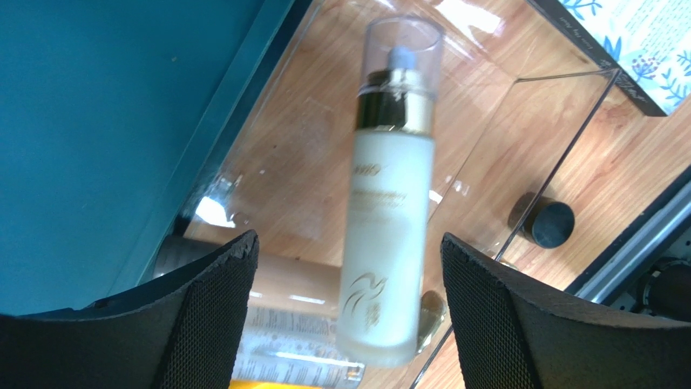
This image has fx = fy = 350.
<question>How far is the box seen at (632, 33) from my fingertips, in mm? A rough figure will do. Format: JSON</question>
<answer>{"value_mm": 331}</answer>
